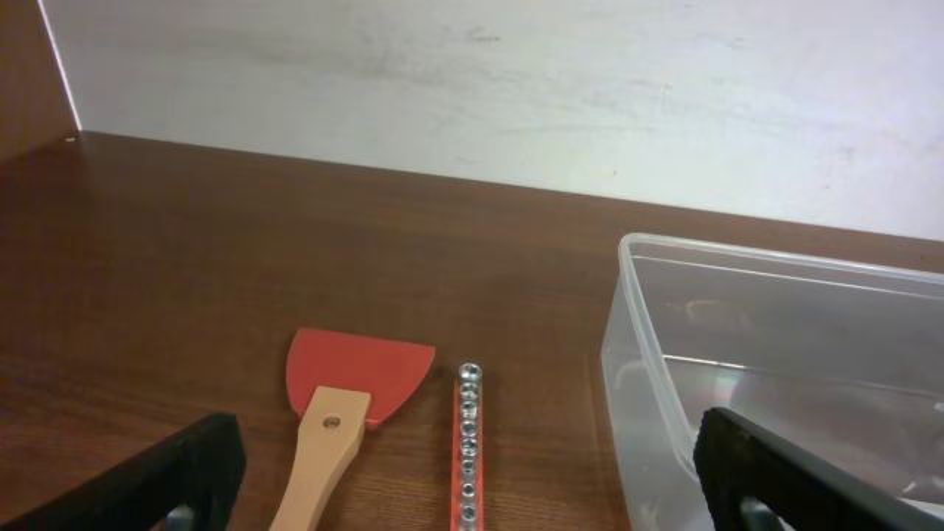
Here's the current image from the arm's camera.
Q: What forward distance along the approach axis separates the fingertips from the wooden handle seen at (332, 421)?
A: 14 centimetres
Q: Give the horizontal offset in the image from the fingertips to the wooden handle.
A: 8 centimetres left
